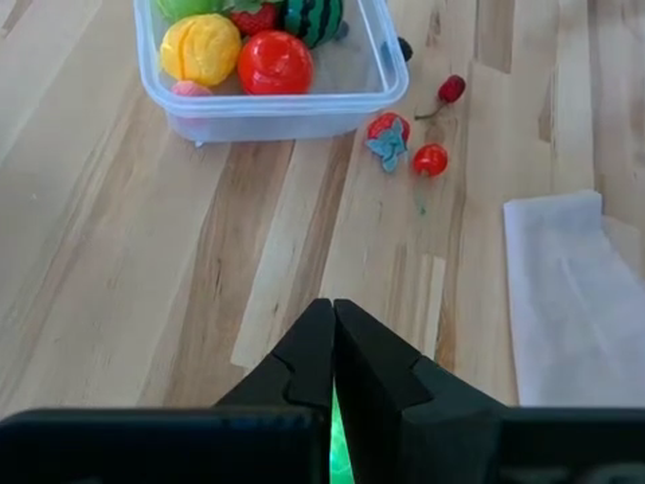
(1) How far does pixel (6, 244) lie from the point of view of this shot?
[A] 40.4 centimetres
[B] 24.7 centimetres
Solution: B
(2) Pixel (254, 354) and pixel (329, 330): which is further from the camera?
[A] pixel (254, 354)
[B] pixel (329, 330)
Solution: A
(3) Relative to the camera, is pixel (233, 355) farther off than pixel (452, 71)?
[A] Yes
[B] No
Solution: B
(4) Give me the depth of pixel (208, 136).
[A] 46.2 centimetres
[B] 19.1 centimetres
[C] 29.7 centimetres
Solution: C
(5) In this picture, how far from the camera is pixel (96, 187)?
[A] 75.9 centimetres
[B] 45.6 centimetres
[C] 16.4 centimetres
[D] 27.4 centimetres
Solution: D
